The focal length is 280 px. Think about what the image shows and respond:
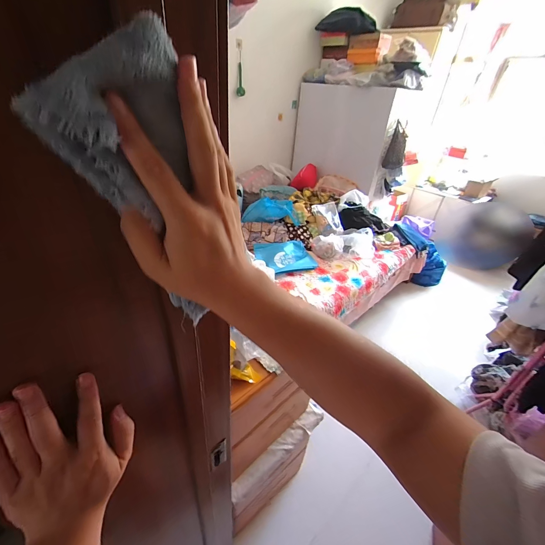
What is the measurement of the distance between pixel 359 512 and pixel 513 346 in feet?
3.264

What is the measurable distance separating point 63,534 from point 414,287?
2826mm

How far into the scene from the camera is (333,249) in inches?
80.26

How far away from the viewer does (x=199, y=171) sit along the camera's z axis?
20.2 cm

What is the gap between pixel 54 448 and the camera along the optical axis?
0.248m

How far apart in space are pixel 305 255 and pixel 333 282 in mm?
350

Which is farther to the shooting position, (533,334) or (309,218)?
(309,218)

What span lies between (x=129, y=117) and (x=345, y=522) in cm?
145.9

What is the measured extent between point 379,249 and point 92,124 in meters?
2.240

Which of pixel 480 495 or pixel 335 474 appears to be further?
pixel 335 474

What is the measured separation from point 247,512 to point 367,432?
46.59 inches

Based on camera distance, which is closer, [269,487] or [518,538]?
[518,538]

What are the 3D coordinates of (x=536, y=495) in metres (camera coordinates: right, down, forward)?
(0.189, 0.158, 0.209)

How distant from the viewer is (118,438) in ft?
0.988

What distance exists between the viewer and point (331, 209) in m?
2.250

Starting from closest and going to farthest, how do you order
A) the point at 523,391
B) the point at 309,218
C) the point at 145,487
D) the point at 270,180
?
the point at 523,391
the point at 145,487
the point at 309,218
the point at 270,180

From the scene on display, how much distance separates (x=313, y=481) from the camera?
1196mm

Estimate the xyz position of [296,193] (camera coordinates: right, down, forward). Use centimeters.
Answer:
(20.5, -68.4, 236.2)

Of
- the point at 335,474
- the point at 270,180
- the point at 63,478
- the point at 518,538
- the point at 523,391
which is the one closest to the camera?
the point at 518,538

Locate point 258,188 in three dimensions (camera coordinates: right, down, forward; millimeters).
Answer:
(-129, -750, 2424)

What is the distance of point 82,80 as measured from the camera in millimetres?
141

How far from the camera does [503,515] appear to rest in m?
0.211

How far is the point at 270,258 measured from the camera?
195.5cm
